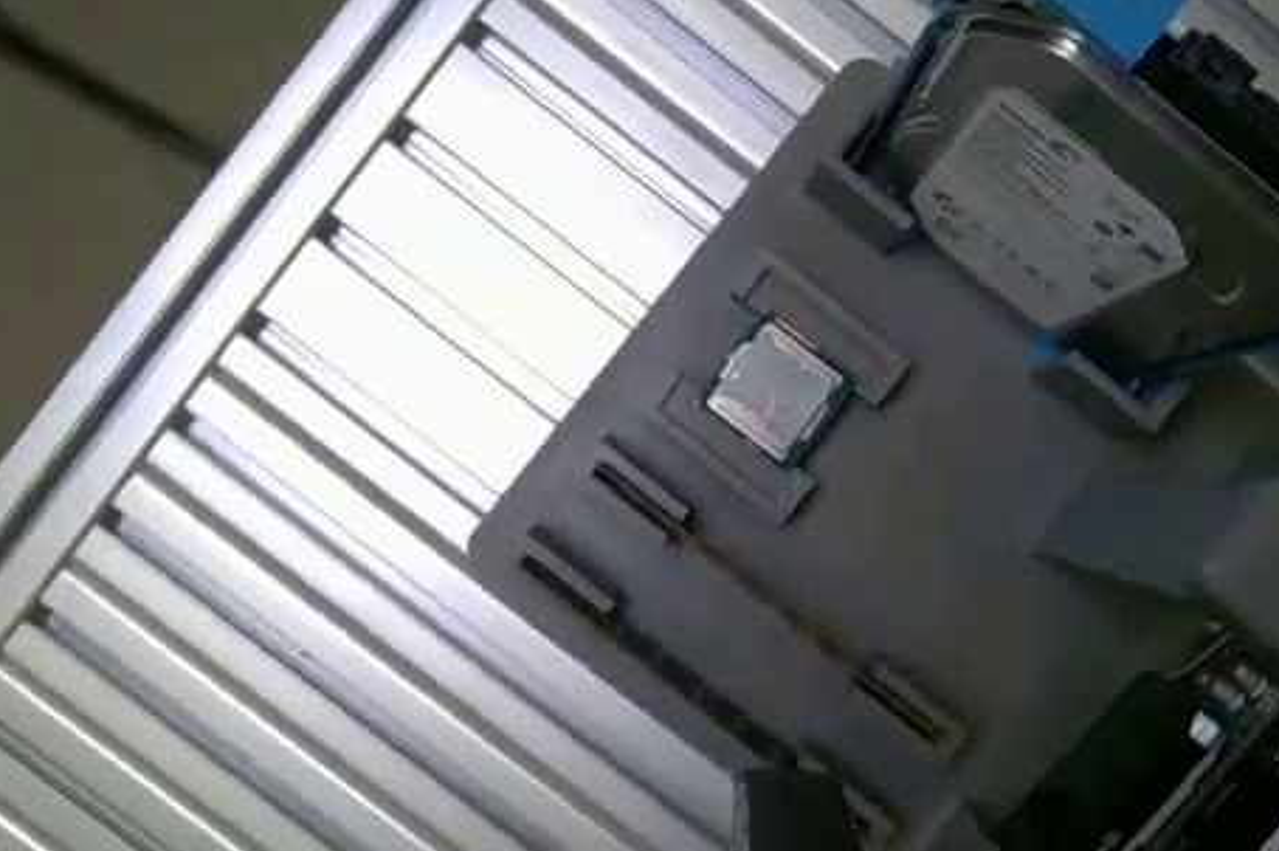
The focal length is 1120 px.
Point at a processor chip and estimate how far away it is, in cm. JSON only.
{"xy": [778, 393], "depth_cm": 34.2}
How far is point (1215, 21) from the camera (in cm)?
35.7
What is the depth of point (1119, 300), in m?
0.286
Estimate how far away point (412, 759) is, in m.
0.368
